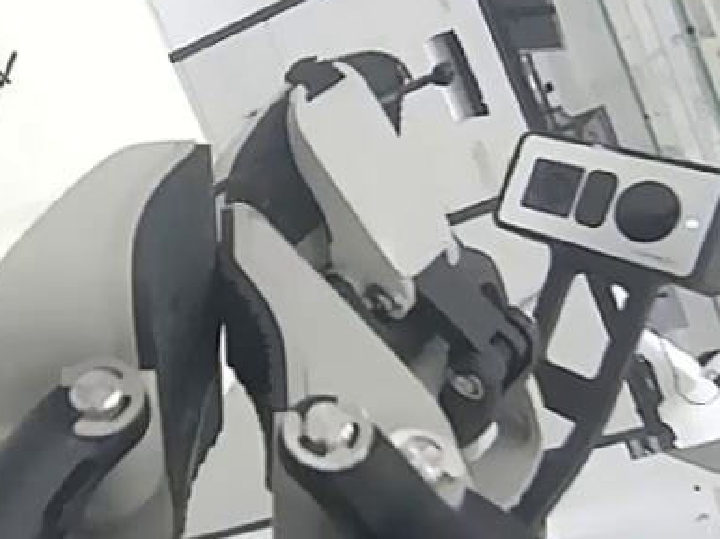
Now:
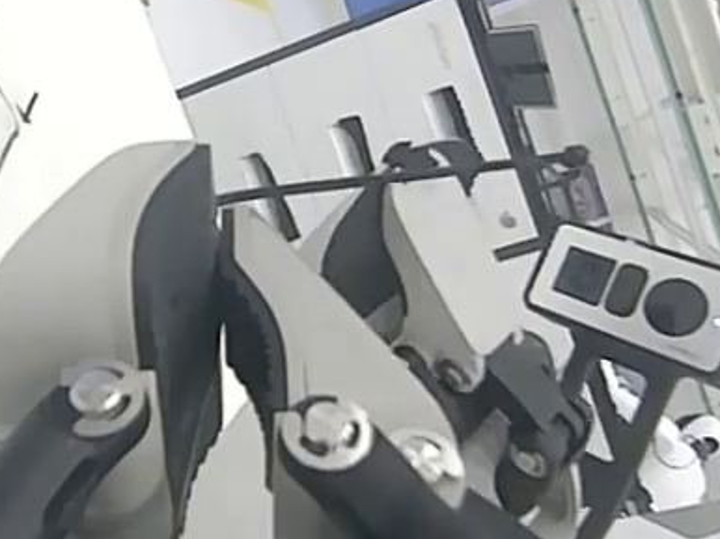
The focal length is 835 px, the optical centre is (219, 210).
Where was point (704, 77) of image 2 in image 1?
[715, 10]
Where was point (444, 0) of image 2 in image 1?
out of view
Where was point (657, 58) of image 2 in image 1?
out of view
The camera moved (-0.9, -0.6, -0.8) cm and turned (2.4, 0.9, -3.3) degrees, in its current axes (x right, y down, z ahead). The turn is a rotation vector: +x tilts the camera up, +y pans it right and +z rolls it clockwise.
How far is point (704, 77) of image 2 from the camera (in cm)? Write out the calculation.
Match in image 1: (715, 10)
Lens distortion: small
With the camera's turn undone = (715, 10) rotated by (-2.4, -0.9, 3.3) degrees = (703, 76)
Parallax in x = 703 − 704 = -1 px, too small to triangulate
Depth by eye ≈ 454.2 cm
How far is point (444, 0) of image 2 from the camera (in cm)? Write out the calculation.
Match in image 1: out of view, so can't triangulate
Depth by eye ≈ 109.0 cm
